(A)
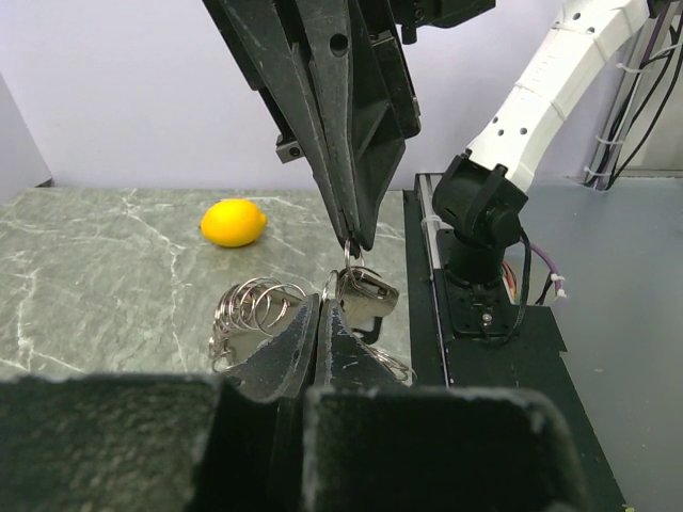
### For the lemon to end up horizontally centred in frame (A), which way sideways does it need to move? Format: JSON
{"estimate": "right"}

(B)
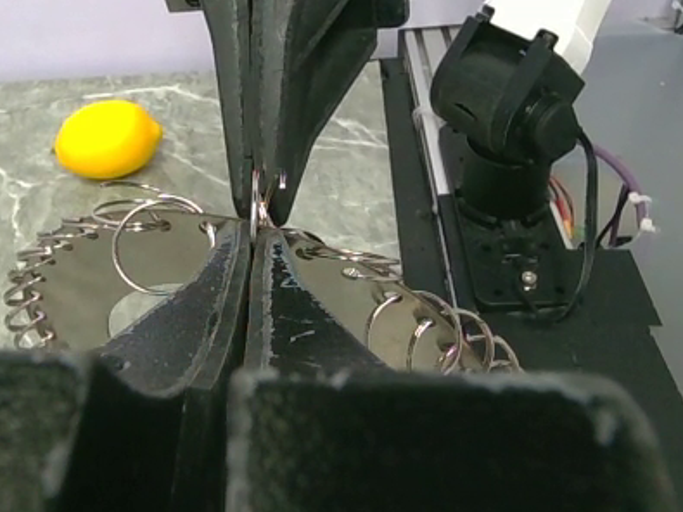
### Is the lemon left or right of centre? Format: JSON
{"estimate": "left"}

